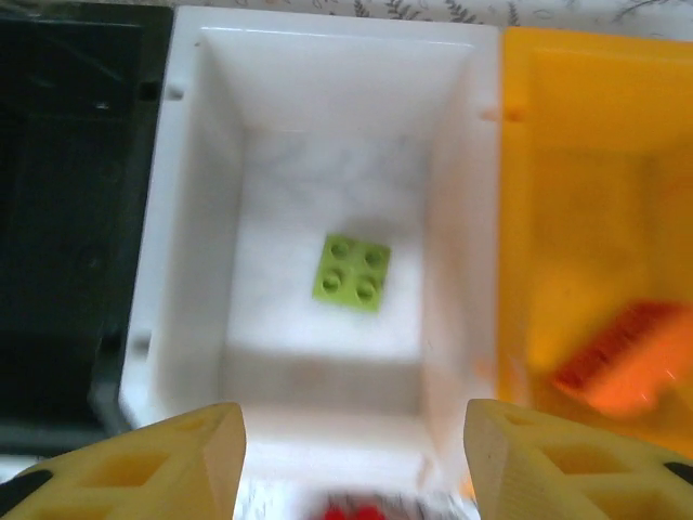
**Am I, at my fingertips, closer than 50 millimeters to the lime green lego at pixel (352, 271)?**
No

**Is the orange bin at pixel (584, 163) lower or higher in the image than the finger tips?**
Higher

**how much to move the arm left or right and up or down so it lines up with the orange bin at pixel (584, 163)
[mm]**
126 millimeters to the right, 24 millimeters up

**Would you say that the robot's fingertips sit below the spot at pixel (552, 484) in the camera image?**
No

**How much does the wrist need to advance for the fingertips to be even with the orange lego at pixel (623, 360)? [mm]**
79 millimeters

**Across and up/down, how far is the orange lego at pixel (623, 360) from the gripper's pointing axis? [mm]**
121 millimeters to the right, 47 millimeters down

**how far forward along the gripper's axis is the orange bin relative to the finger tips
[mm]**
155 millimeters

